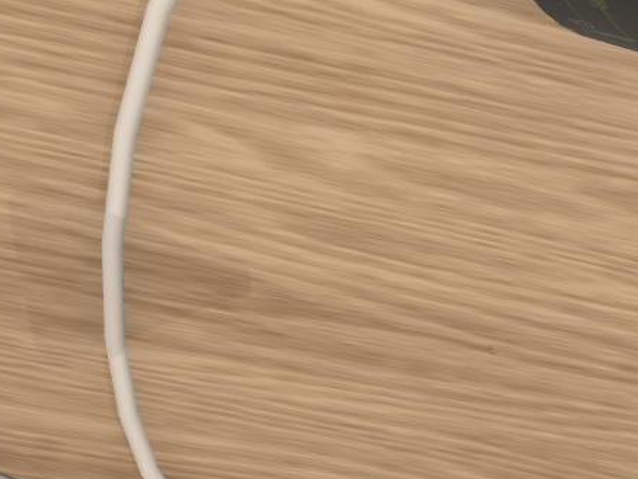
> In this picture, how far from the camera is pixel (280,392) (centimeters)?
23.4 centimeters
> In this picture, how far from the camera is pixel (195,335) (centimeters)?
22.7 centimeters
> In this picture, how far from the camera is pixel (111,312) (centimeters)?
21.8 centimeters
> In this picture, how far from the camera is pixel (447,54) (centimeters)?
20.0 centimeters
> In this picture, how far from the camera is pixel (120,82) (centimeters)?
20.2 centimeters
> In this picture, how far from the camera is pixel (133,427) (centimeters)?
23.1 centimeters
